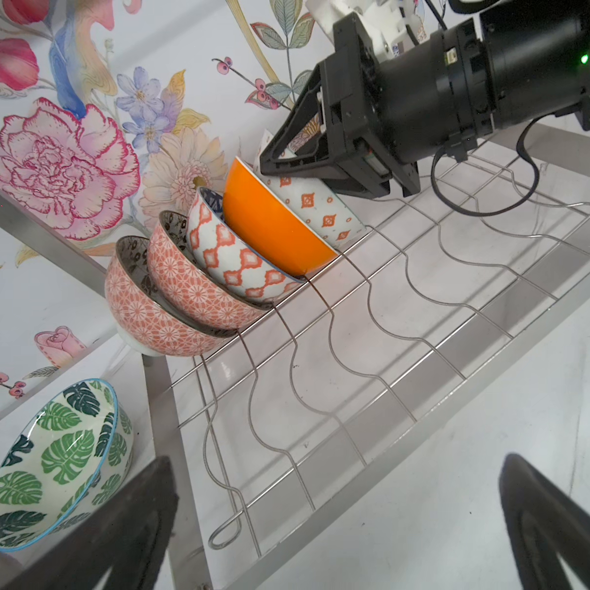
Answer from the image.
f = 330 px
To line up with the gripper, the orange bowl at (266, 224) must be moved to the right in this image.
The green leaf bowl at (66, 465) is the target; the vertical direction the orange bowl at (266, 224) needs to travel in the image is down.
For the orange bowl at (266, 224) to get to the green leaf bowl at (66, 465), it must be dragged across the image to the left.
